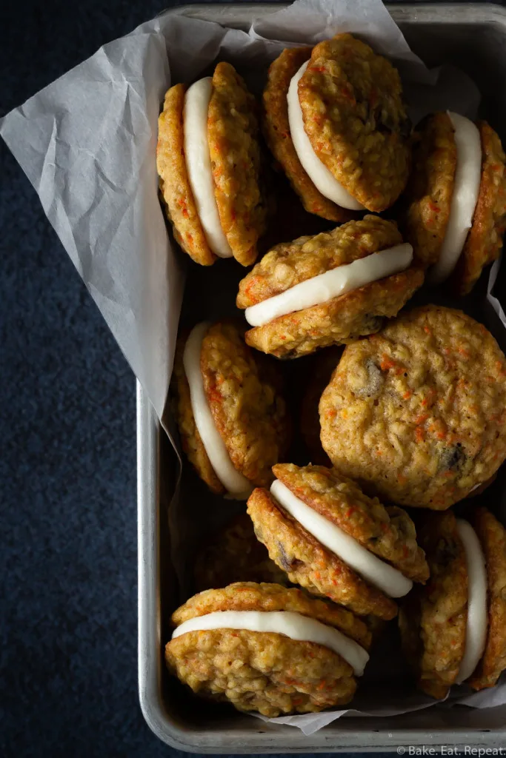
Along whichever side is longest, how long is the carrot cake sandwich cookie seen at (267, 649)? Answer in a sentence.
Judging from the image, the carrot cake sandwich cookie seen at (267, 649) is about 0.065 m long.
longest dimension the oatmeal cookie seen at (235, 163)
Answer in a sentence.
The overall length of the oatmeal cookie seen at (235, 163) works out to 0.068 m.
Length of the white frosting layer seen at (281, 628)? Answer in a sentence.
Tip to tip, the white frosting layer seen at (281, 628) measures about 0.062 m.
Give the depth of the white frosting layer seen at (281, 628) relative to the camera. Answer in a sentence.
In this image, the depth of the white frosting layer seen at (281, 628) is roughly 0.407 m.
